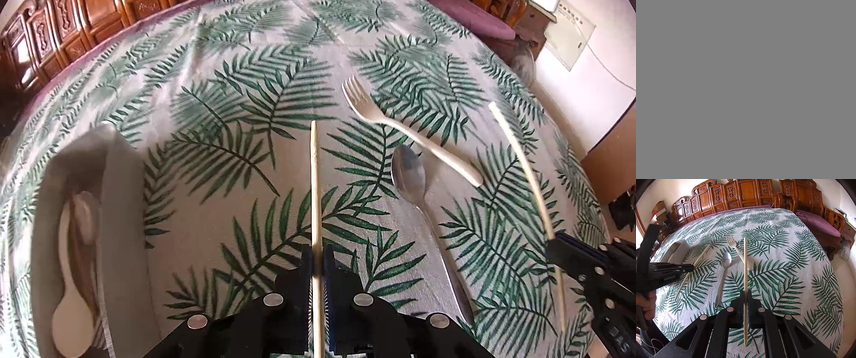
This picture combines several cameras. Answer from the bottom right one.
the leaf-patterned table at [788, 255]–the point at [745, 302] distance (inches): 7.0
direct distance the point at [801, 291]–the point at [808, 254] (inches): 5.0
the leaf-patterned table at [788, 255] depth from viewpoint (inches): 8.5
range to the point at [675, 257] (inches): 9.6
